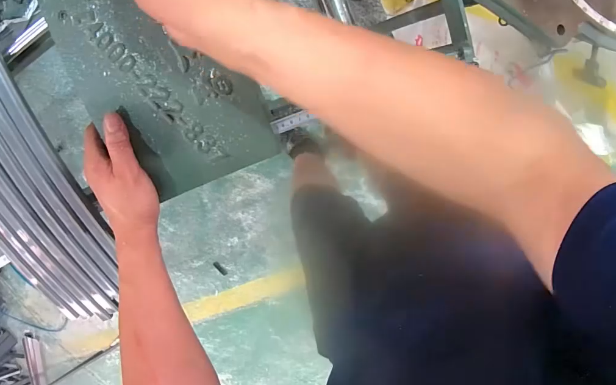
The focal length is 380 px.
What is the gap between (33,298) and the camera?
1.38 m

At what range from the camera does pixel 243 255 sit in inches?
54.66

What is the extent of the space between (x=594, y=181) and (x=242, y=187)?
116.2cm

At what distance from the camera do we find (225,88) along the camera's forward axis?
1.118 ft

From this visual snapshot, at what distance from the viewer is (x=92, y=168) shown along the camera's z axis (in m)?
0.34

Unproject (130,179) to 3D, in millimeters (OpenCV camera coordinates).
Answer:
(-173, -15, 338)

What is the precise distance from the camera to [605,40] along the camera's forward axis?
0.39m

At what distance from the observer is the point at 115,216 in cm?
34.4

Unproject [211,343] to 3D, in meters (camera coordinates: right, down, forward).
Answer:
(-0.446, 0.685, 1.578)

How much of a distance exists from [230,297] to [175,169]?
1.20 meters

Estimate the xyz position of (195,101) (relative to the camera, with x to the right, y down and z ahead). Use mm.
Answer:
(-107, -88, 341)

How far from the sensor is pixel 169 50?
31.5 cm

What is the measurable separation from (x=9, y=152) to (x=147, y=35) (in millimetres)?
247

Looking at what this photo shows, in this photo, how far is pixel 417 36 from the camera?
38.14 inches

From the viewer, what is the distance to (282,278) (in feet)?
5.04

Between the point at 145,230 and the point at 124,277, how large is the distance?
0.172 feet
